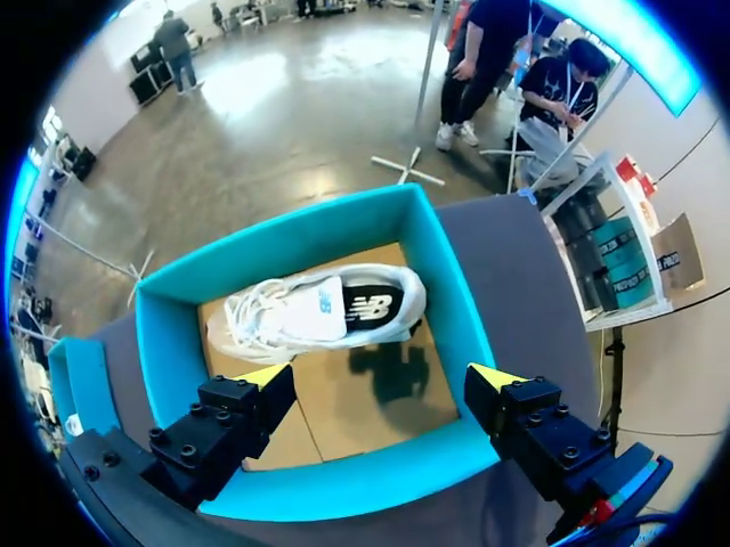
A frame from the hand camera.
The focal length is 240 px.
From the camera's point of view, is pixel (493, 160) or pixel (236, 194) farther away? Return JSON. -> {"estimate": "pixel (493, 160)"}
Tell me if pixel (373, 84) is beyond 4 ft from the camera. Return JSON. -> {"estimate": true}
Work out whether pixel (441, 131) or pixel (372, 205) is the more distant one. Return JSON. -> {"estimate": "pixel (441, 131)"}
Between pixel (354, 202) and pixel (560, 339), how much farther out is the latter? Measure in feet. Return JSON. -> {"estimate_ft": 0.4}
